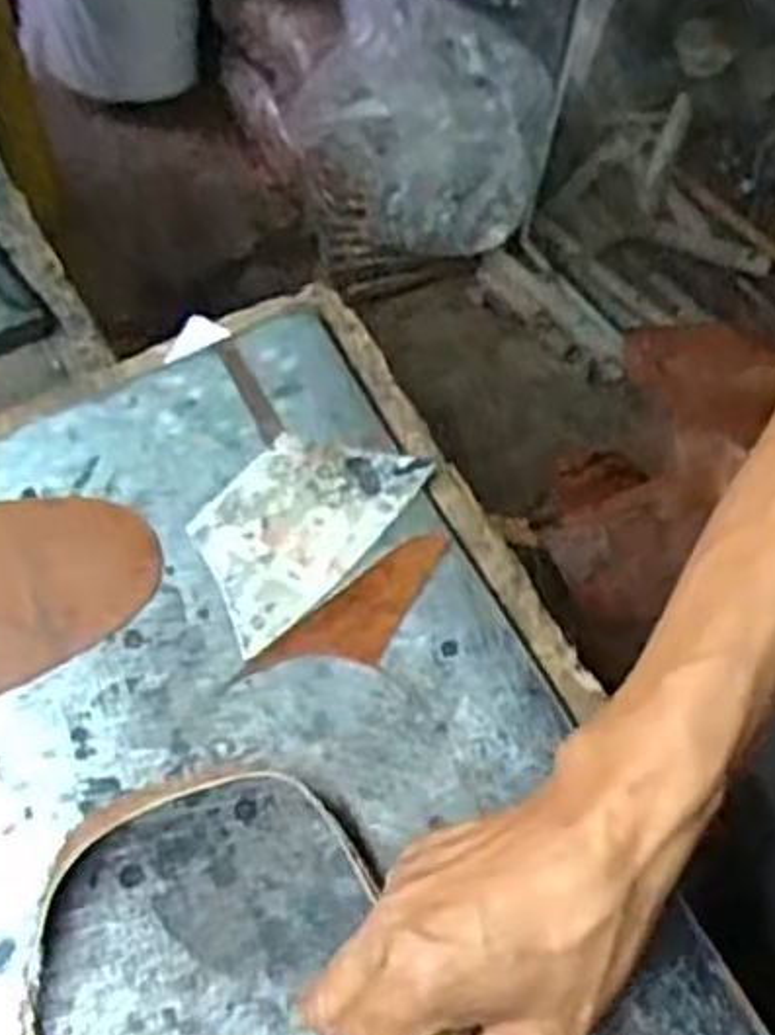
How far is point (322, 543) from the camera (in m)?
0.528
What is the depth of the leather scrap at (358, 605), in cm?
50.9
